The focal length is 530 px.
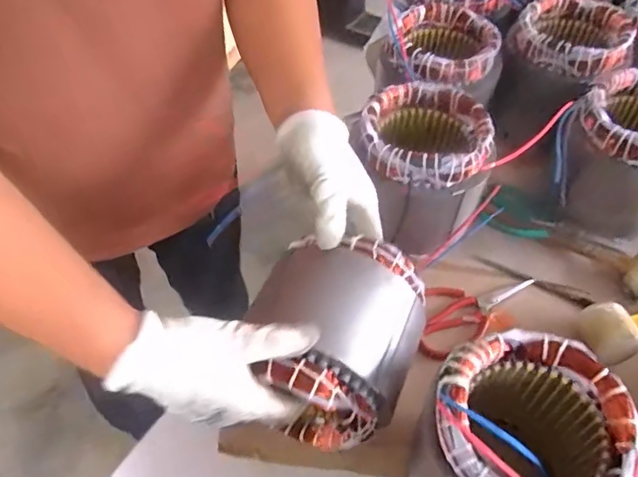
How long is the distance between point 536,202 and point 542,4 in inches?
10.32

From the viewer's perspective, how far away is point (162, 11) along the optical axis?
0.520 metres

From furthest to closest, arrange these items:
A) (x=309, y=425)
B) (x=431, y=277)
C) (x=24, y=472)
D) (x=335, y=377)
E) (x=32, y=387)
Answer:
(x=32, y=387)
(x=24, y=472)
(x=431, y=277)
(x=309, y=425)
(x=335, y=377)

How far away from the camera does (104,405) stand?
106.6cm

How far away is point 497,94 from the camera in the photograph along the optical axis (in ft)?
2.366

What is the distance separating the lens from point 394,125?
0.622m

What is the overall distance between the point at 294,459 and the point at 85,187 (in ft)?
1.255

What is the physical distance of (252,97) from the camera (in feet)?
7.054

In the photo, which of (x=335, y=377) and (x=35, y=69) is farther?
(x=35, y=69)

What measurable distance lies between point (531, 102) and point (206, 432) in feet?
1.844

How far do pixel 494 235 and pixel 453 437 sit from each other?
0.348m

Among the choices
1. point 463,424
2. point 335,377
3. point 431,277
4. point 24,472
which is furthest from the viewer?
point 24,472

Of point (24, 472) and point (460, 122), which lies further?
point (24, 472)

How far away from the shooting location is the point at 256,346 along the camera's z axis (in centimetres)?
38.9

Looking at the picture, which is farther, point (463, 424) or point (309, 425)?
point (309, 425)

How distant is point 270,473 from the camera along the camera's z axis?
494 millimetres

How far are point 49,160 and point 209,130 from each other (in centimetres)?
17.8

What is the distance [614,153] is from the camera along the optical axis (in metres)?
0.563

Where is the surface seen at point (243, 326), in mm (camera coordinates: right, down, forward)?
(-58, 67, 398)

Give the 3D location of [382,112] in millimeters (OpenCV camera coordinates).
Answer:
(73, -144, 608)

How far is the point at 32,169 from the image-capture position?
581 mm

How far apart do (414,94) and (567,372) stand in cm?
34.4

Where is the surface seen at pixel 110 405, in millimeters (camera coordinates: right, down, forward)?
(-428, 345, 1069)
